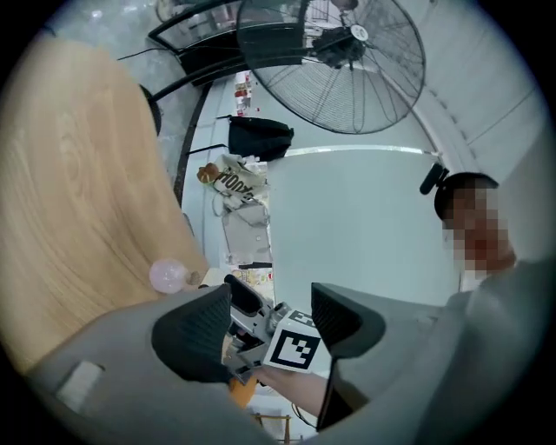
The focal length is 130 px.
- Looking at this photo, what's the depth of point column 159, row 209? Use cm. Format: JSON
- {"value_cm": 25.4}
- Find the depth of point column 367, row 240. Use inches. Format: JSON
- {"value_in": 32.2}
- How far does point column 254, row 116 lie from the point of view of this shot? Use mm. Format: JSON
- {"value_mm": 948}
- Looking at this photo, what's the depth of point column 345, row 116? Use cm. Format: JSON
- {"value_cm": 39.5}
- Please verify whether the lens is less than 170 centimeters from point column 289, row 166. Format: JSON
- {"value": true}
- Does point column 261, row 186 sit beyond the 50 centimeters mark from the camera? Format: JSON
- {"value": true}
